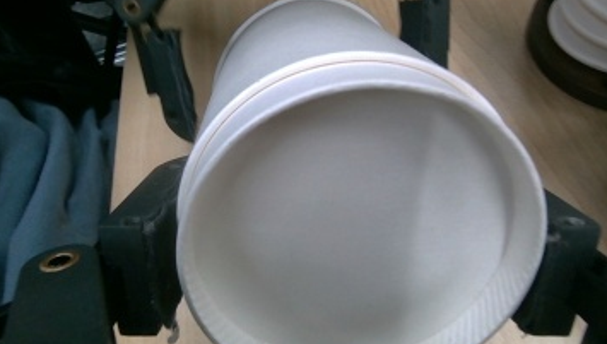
point (496,226) depth (from camera) (mm) = 71
point (17,151) / point (496,226) distance (mm) = 270
less depth (point (489,315) vs point (17,151)) = point (489,315)
extra camera distance point (565,2) compared to point (445,185) (mm) = 120
point (419,170) range from camera (mm) = 66
point (194,252) range from camera (mm) = 69
measured distance point (489,315) to point (419,170) (mm) = 34
